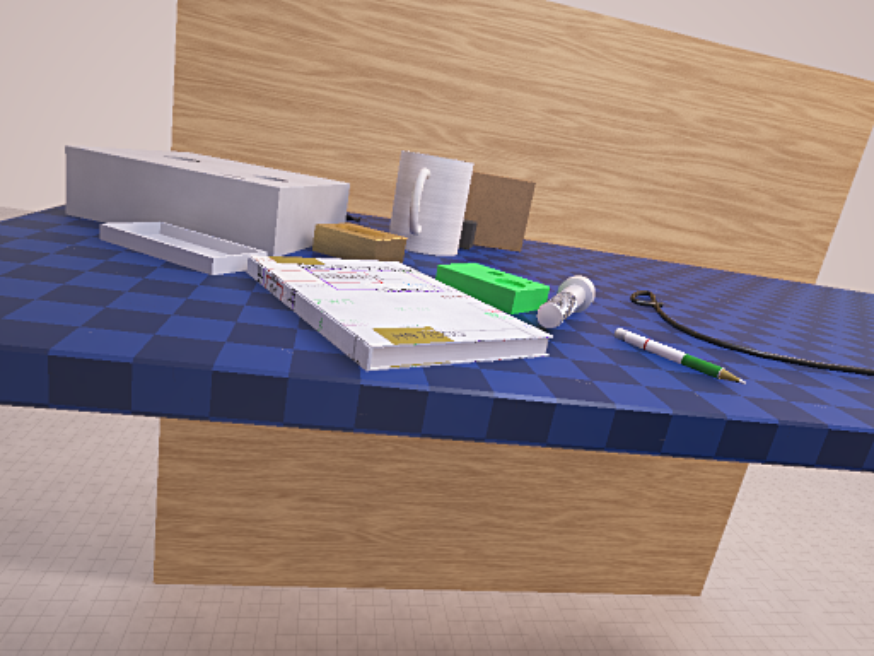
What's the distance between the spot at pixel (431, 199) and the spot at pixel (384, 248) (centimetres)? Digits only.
13.1
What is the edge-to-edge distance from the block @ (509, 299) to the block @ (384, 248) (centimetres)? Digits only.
6.9
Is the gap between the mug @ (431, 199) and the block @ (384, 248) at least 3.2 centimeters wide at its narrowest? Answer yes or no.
yes
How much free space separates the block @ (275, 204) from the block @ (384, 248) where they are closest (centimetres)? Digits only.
0.9
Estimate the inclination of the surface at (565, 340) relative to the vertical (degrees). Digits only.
90
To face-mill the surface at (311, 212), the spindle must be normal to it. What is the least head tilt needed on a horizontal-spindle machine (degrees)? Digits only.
0
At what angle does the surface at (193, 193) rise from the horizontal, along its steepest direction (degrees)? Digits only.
90
